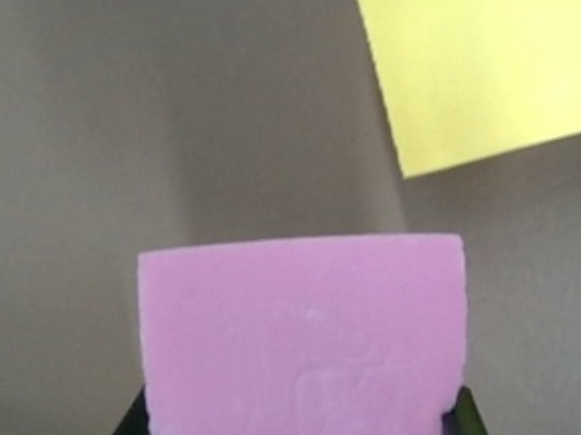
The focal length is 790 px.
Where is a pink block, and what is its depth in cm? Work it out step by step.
Location: (302, 359)
Opposite edges: (152, 427), (439, 423)
Size in pixels = √((439 − 152)² + (427 − 423)²) = 287 px
True size ≈ 5.0 cm
Distance from the camera = focal length × true size / size in pixels = 790 × 5.0 / 287 = 13.8 cm
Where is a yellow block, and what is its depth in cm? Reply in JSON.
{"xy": [486, 11], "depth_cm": 19.9}
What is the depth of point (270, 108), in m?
0.27
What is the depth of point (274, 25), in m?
0.27
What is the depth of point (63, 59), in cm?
28.0
